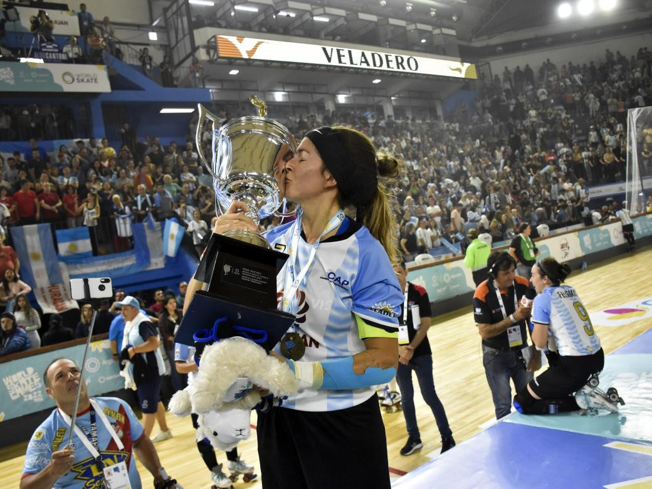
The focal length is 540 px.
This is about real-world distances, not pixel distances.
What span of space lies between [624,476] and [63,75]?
14.6 meters

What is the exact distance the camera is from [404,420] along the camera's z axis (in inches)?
216

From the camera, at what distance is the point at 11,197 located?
1027 centimetres

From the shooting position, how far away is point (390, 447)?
4.71 metres

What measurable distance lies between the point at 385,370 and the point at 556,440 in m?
3.14

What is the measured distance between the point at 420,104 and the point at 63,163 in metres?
17.5

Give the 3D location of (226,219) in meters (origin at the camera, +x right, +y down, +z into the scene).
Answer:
(-0.26, -0.06, 1.39)

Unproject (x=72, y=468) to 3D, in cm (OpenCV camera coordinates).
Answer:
(-135, 119, 287)

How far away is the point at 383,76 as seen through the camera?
74.7 feet

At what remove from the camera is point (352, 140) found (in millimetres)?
1523

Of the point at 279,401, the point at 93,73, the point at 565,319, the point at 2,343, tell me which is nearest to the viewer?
the point at 279,401

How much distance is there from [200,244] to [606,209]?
1419cm

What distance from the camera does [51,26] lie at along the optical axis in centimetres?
1348

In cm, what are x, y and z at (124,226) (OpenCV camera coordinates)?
(-397, -36, 1061)

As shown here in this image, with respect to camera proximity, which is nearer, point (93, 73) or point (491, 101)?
point (93, 73)

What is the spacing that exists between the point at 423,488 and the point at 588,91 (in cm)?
2641

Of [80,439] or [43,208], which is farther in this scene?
[43,208]

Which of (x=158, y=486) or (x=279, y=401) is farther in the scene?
(x=158, y=486)

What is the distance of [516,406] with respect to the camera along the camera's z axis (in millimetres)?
4551

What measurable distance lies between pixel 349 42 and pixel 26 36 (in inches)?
465

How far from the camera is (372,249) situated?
55.8 inches

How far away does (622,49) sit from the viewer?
89.1 ft

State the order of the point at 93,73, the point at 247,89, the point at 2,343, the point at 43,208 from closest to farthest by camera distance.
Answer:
the point at 2,343
the point at 43,208
the point at 93,73
the point at 247,89
